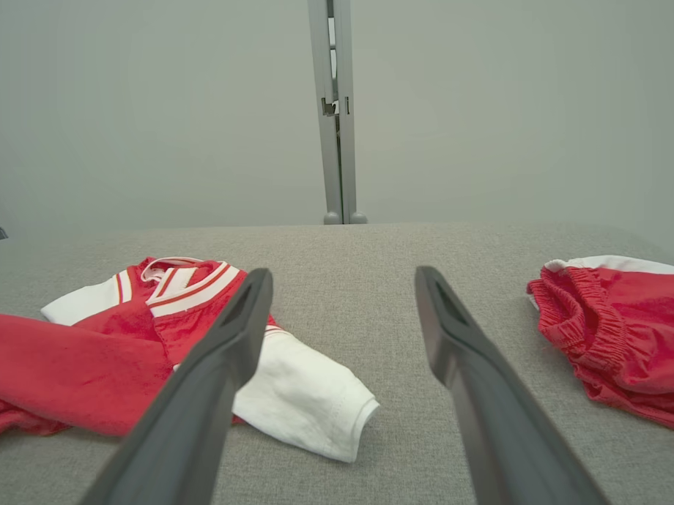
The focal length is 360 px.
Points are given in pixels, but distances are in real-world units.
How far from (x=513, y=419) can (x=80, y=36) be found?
3.335ft

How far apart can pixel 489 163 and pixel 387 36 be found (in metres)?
0.337

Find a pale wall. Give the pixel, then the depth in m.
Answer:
[154, 97], 0.789 m

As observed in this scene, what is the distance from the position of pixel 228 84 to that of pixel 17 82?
1.696ft

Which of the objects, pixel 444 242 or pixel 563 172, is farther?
pixel 563 172

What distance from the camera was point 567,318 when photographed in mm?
288

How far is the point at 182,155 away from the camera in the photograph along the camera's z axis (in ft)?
2.795

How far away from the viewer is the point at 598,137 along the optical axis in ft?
2.401

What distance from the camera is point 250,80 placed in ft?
2.481

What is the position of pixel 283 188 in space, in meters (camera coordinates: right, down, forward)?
(-0.128, -0.154, 0.872)

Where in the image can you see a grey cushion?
[373, 470]

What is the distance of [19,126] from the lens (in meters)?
0.850

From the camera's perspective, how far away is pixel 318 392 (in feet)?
0.747

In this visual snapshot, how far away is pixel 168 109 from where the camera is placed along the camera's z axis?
800mm

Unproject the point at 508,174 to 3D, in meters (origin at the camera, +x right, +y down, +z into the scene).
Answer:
(0.375, -0.170, 0.792)

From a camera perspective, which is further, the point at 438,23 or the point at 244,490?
the point at 438,23

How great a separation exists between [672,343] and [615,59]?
65.7 cm

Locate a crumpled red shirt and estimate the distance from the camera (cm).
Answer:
(29, 368), 25.4 cm

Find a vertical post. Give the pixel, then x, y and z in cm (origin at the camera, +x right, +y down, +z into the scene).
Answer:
(333, 103), at (-0.7, -31.7, 76.6)

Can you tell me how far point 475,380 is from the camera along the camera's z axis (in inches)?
2.84

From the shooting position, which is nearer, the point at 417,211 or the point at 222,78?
the point at 222,78
